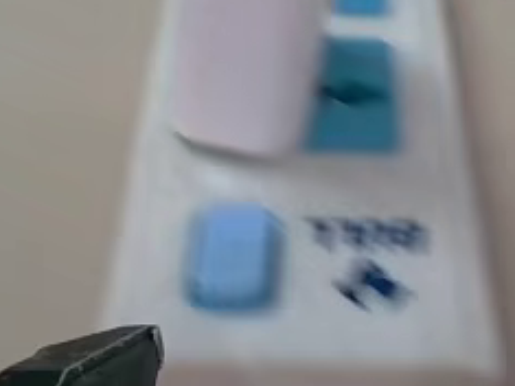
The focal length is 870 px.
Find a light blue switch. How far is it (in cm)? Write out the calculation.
Position in the image: (237, 237)
Edge pixels: (188, 253), (280, 260)
Span in the image = √((280 - 188)² + (260 - 253)²) = 92 px
Real span ≈ 1.4 cm
Distance from the camera = focal length × real span / span in the image = 870 × 1.4 / 92 = 13.2 cm
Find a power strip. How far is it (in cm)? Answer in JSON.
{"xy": [314, 288], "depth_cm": 13.4}
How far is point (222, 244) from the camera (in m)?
0.135
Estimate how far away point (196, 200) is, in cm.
14.3
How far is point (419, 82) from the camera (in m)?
0.170
